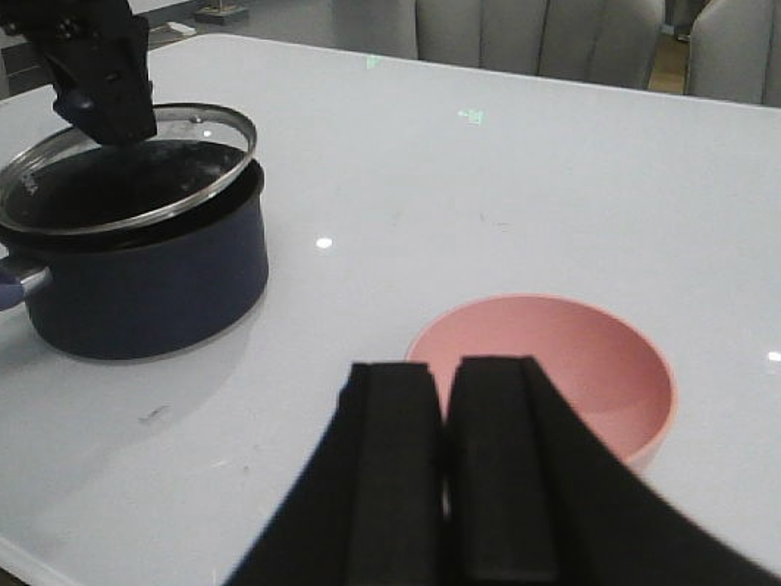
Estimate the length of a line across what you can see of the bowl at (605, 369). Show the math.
Real size ≈ 13.3 cm
Edges: (424, 329), (674, 406)
Apparent size = √((674 − 424)² + (406 − 329)²) = 262 px
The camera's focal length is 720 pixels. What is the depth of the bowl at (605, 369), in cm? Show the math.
Distance from the camera = focal length × real size ÷ apparent size = 720 × 13.3 ÷ 262 = 36.5 cm
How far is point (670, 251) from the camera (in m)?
0.576
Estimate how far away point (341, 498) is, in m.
0.079
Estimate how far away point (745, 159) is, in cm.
72.9
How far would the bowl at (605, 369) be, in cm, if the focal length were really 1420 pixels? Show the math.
Distance from the camera = focal length × real size ÷ apparent size = 1420 × 13.3 ÷ 262 = 72.1 cm
